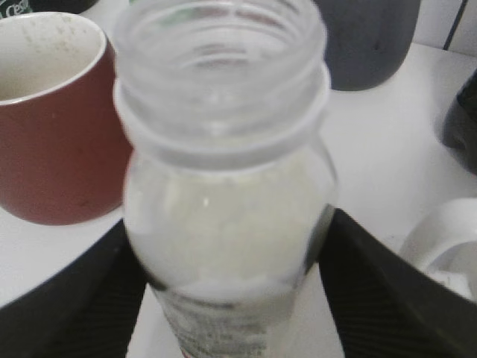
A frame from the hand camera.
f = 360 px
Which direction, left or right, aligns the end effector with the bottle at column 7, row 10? left
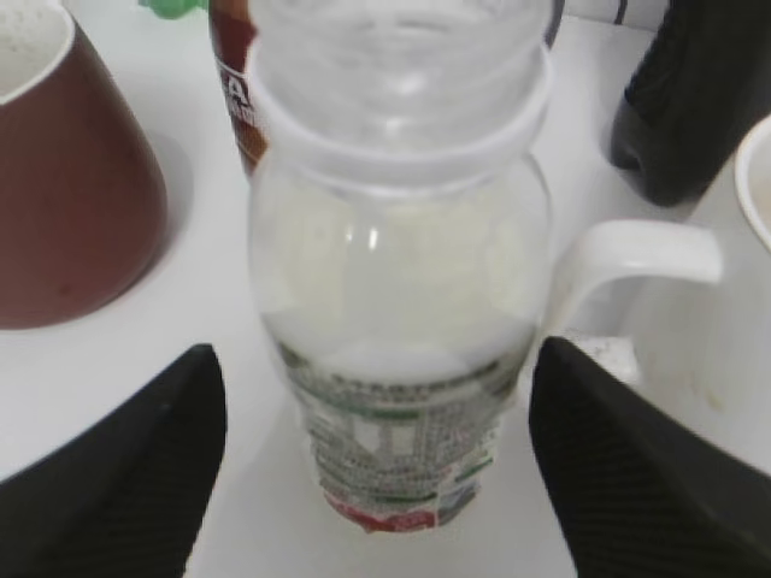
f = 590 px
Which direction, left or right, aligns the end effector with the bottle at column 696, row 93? right
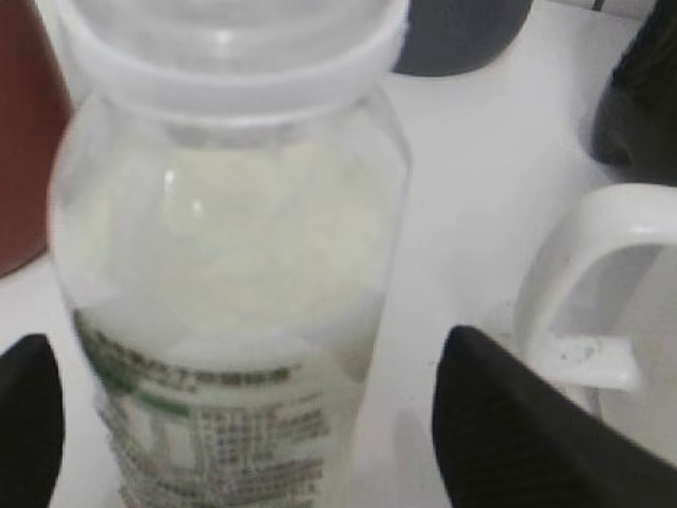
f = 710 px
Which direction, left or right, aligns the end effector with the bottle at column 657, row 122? right
